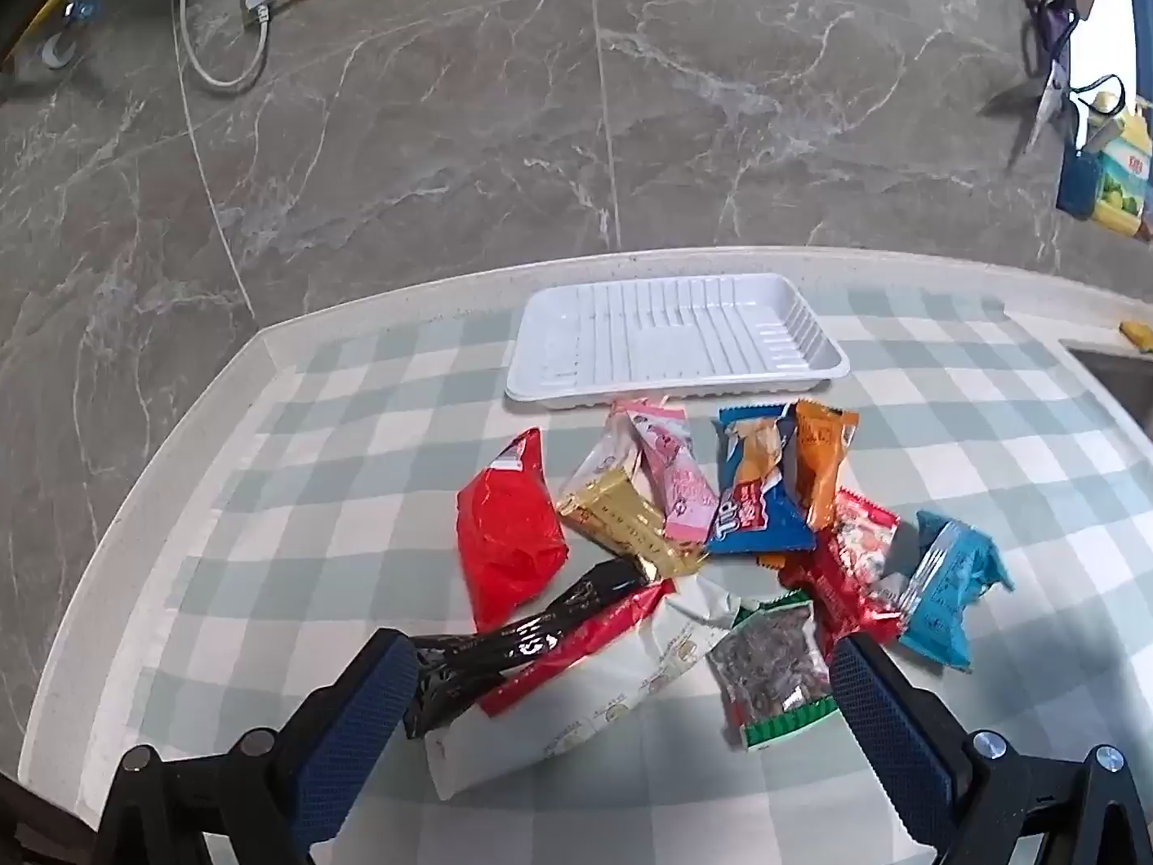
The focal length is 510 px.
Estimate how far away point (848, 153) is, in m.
0.465
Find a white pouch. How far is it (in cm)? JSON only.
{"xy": [590, 697], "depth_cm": 25.2}
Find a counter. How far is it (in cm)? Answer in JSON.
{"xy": [259, 351], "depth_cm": 56.8}
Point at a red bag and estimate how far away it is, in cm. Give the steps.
Location: (506, 532)
Edges: (456, 542), (558, 517)
Size in pixels = sqrt((558 - 456)^2 + (542 - 517)^2) = 105 px
Physical size: about 6.9 cm
Depth = focal length * physical size / size in pixels = 510 * 6.9 / 105 = 33.5 cm
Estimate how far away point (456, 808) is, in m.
0.231
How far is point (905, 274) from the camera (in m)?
0.573
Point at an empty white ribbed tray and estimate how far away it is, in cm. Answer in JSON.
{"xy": [678, 344], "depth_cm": 54.4}
